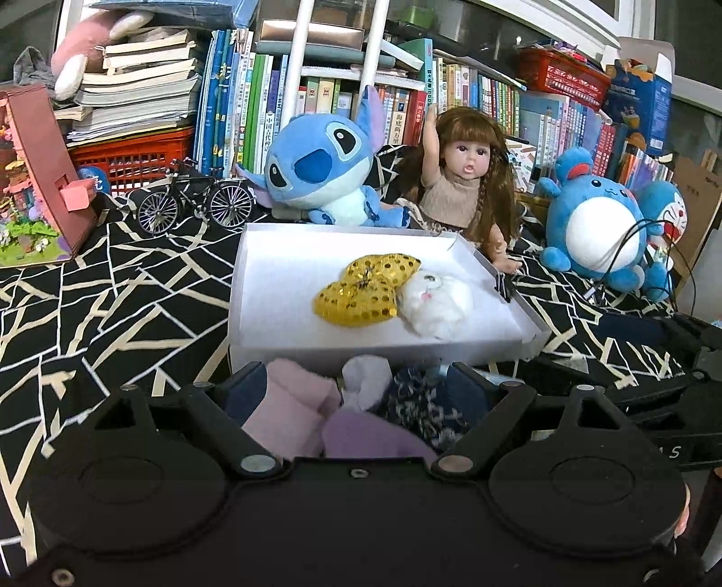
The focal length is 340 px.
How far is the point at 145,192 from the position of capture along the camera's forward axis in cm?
40.0

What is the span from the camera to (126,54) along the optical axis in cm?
32.6

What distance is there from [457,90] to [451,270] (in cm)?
35.2

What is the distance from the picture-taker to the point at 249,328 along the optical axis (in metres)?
0.280

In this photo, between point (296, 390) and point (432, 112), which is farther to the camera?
point (432, 112)

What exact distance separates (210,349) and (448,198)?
379 millimetres

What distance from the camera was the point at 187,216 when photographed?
443 millimetres

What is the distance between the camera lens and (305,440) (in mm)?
165

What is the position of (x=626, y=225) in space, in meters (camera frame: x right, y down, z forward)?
(0.444, -0.100, 0.424)

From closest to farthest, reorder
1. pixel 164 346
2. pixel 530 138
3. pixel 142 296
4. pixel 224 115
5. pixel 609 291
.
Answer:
pixel 164 346 < pixel 142 296 < pixel 224 115 < pixel 609 291 < pixel 530 138

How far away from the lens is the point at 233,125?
1.409ft

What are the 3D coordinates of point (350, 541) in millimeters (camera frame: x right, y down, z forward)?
(-1, 39, 41)

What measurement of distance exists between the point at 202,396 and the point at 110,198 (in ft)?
1.532

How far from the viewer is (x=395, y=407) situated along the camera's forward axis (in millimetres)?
206

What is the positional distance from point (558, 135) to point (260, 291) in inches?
24.47

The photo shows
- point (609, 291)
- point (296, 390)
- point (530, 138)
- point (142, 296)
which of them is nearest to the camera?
point (296, 390)

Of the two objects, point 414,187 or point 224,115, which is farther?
point 414,187

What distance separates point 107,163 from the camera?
0.381 m

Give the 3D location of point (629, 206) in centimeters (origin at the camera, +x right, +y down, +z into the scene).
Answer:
(46.7, -13.5, 43.2)

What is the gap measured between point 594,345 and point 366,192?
0.363 metres

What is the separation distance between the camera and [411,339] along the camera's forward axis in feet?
0.986

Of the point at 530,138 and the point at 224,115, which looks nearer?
the point at 224,115

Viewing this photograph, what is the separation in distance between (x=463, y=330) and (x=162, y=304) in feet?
0.966
